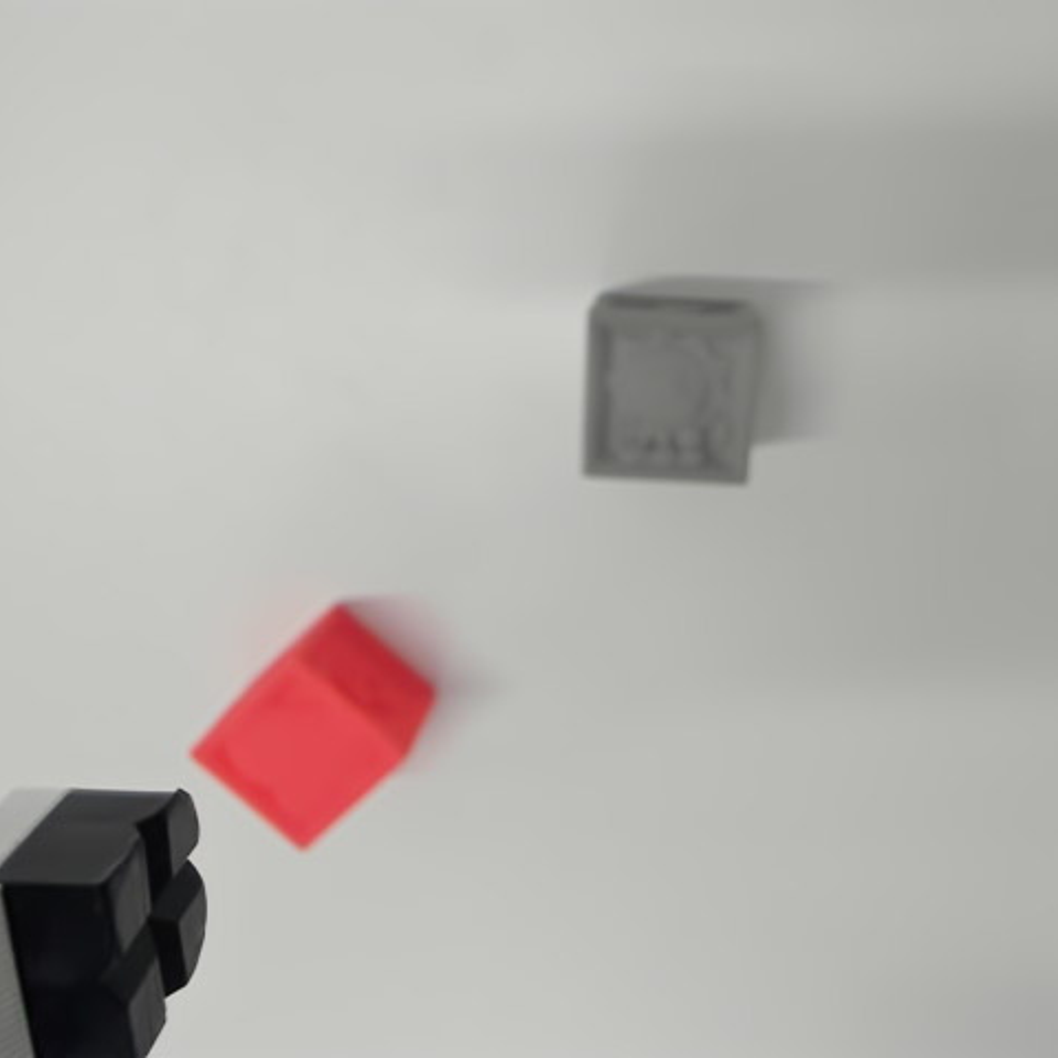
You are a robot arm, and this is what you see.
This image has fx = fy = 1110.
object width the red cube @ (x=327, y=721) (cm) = 7.2
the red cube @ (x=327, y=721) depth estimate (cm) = 38.7
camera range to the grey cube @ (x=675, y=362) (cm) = 35.2
